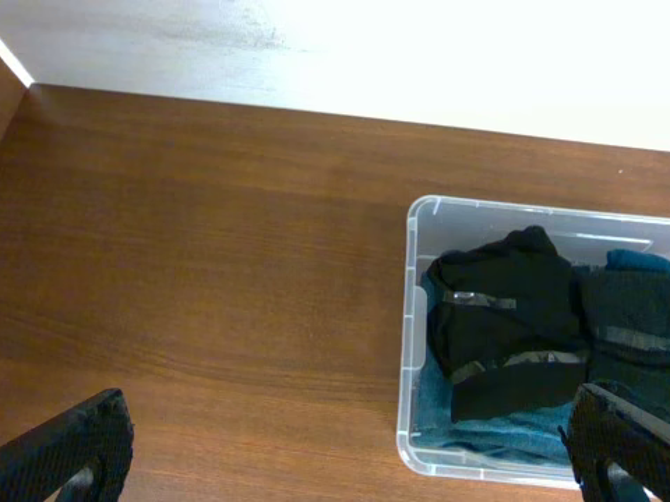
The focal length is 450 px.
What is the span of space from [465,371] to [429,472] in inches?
4.05

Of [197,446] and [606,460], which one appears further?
[197,446]

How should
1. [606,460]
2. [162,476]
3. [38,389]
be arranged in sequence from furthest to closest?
[38,389] > [162,476] > [606,460]

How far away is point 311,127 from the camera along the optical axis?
699mm

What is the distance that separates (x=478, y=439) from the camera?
0.431m

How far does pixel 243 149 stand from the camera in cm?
68.4

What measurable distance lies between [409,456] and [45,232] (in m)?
0.562

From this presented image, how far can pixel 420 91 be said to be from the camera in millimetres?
639

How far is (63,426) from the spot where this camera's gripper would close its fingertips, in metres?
0.052

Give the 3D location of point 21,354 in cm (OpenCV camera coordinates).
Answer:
(-38.4, 12.8, 57.0)

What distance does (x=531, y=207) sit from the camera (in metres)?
0.492

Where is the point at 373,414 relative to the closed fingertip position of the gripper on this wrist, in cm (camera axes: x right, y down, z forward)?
(4.2, 15.9, 43.6)

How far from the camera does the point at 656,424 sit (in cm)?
7.2

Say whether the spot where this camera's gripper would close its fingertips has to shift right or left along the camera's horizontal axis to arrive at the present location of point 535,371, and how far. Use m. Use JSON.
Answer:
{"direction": "right", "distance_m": 0.186}

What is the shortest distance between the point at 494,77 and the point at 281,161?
1.046ft

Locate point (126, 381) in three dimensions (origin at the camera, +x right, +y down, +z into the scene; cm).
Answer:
(-25.0, 15.7, 55.4)

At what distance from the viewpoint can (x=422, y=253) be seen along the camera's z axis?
0.556 meters

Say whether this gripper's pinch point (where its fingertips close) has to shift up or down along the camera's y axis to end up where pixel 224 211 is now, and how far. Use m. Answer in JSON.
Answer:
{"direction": "up", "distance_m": 0.090}

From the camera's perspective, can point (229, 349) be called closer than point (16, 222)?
Yes

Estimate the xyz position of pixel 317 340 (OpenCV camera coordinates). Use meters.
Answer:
(-0.021, 0.112, 0.568)

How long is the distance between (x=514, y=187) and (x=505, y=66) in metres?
0.170

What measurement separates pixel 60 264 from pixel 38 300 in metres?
0.053

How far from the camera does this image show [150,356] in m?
0.565

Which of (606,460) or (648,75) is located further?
(648,75)

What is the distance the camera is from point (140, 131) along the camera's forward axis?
27.58 inches

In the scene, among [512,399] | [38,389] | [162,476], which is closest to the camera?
[512,399]

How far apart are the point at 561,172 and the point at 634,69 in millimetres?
162
